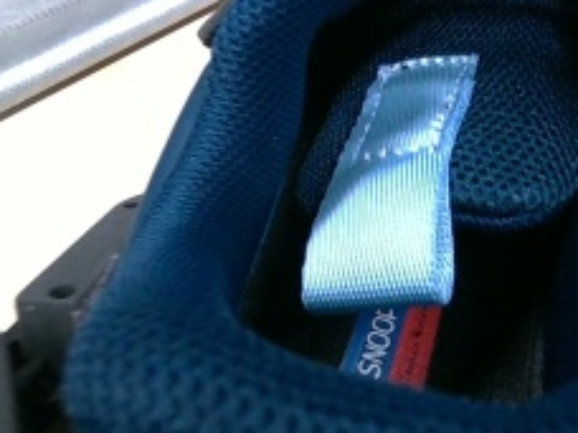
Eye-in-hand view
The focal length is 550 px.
The insole label @ (396, 345) has a depth from the camera of 2.8 in.
The camera sees point (226, 46) at a depth of 2.7 in.
Looking through the camera, point (292, 294) is about 3.1 in away.
From the viewpoint of this photo, point (462, 226) is 2.8 in away.
Point (62, 300) appears at a camera distance of 3.1 in.
Measured point to point, the insole label @ (396, 345) and point (378, 49) are 1.7 in apart.
Relative to the camera, point (389, 183) sits at a depth of 2.9 in.
